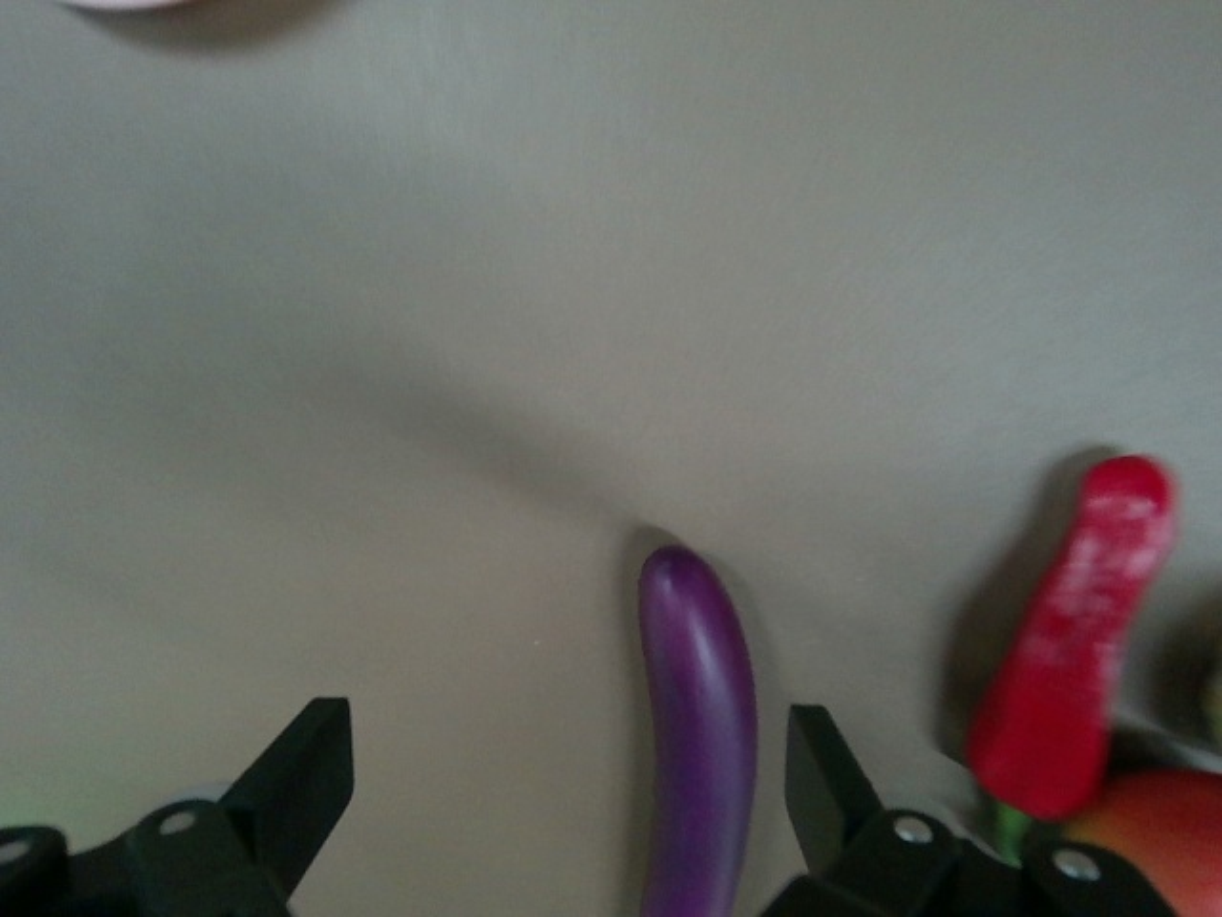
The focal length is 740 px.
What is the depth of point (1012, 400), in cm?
26.6
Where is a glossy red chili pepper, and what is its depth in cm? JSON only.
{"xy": [1037, 740], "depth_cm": 26.5}
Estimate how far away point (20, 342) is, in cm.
30.8
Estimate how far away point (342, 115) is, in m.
0.270
